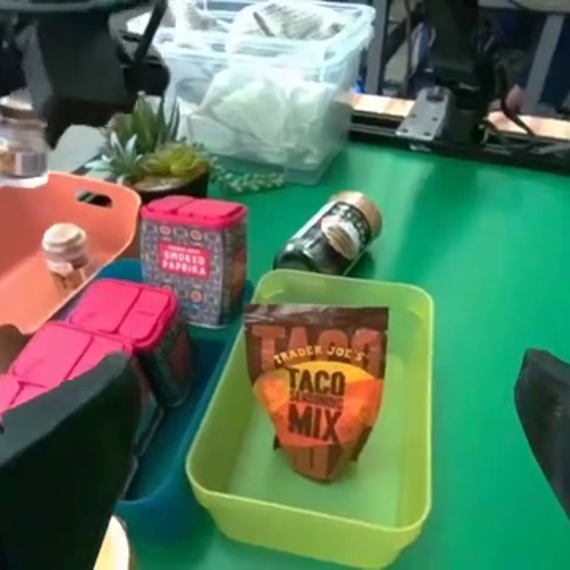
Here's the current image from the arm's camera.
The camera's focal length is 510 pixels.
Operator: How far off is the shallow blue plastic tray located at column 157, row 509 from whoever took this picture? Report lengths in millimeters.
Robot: 264 millimeters
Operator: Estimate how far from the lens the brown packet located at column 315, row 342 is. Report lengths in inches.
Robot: 11 inches
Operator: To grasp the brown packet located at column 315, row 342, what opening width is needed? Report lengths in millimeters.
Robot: 73 millimeters
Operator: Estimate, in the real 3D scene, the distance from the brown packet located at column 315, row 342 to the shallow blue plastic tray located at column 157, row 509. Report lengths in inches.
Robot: 5 inches
